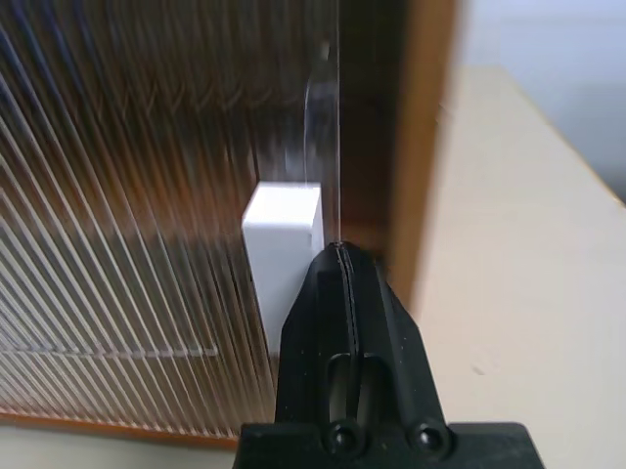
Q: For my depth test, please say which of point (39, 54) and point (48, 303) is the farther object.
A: point (48, 303)
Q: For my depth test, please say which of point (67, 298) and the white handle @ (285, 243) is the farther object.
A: point (67, 298)
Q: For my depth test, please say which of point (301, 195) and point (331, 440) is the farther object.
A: point (301, 195)
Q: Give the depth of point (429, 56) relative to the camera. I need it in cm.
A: 7.5
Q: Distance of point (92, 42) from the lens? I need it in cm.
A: 8.0
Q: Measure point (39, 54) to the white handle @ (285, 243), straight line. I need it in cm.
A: 6.8
